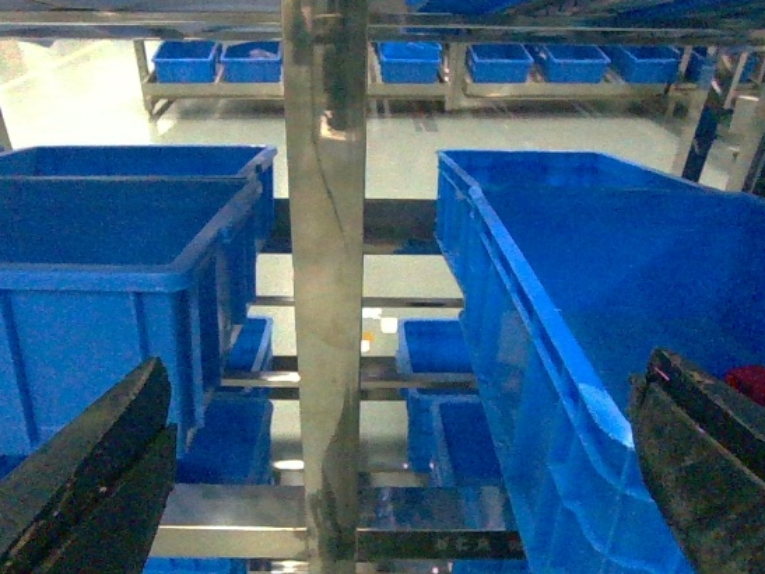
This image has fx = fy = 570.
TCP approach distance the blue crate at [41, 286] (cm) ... 26.2
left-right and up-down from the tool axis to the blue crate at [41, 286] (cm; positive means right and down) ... -23.2, 15.9
